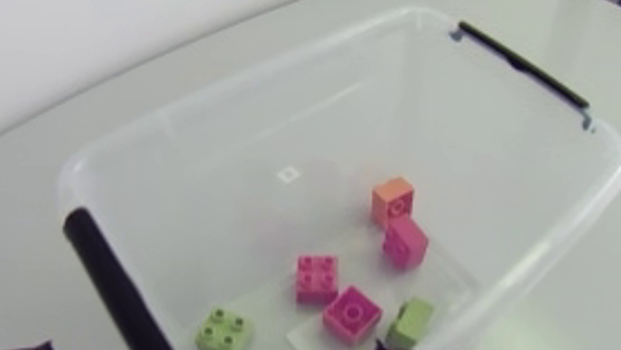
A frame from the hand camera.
the surface at 106,203–the surface at 205,189 distance - 6.5 cm
range to the surface at 178,292 - 33.6 cm
depth to the surface at 489,185 - 37.5 cm
